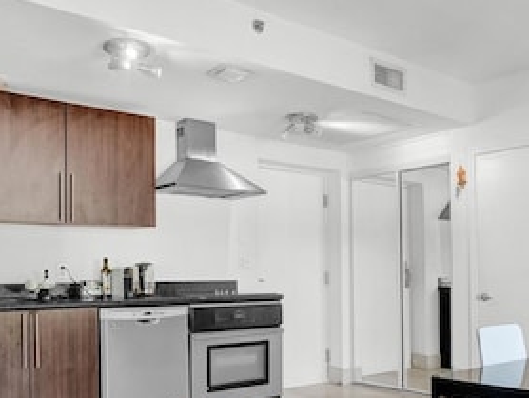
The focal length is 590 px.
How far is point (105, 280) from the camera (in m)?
4.359
